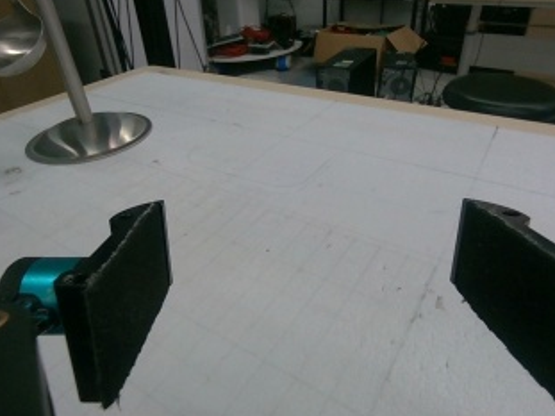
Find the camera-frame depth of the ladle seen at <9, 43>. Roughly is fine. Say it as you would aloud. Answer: thirty-nine centimetres
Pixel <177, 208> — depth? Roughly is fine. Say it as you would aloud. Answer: thirty-four centimetres
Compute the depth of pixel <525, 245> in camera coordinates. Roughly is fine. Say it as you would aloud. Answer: eight centimetres
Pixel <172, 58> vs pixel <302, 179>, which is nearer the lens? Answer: pixel <302, 179>
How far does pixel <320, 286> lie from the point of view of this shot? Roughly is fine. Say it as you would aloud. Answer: twenty-five centimetres
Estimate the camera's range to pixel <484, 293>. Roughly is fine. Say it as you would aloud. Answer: nine centimetres
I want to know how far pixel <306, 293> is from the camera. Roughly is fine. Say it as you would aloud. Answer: twenty-five centimetres
